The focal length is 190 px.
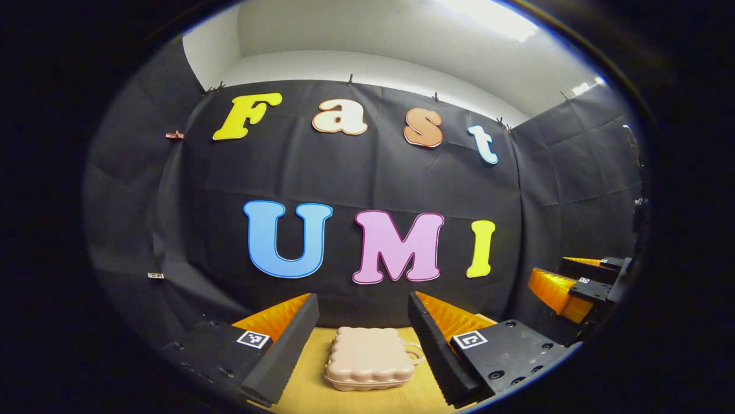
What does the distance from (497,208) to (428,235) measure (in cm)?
45.4

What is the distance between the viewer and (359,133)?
0.81 metres

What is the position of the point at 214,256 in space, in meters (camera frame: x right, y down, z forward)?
(-0.659, 0.241, 0.596)

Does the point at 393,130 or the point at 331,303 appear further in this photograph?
the point at 393,130

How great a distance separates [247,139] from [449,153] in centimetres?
100.7

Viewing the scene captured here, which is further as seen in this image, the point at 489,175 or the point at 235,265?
the point at 489,175

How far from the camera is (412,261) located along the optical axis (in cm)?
73.3

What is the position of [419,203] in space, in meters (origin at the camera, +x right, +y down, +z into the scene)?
(0.221, -0.017, 0.792)

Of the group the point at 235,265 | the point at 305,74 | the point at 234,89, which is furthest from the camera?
the point at 305,74

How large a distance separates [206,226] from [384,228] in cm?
78.4

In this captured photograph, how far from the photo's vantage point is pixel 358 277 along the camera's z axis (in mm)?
685

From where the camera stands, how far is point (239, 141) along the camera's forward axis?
71.6 centimetres

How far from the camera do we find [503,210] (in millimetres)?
832

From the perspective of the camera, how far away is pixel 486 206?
0.83 metres

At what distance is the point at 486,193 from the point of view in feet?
2.76

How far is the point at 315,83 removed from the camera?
863mm

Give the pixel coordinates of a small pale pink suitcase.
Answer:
(369, 357)

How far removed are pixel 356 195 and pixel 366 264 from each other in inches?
12.20
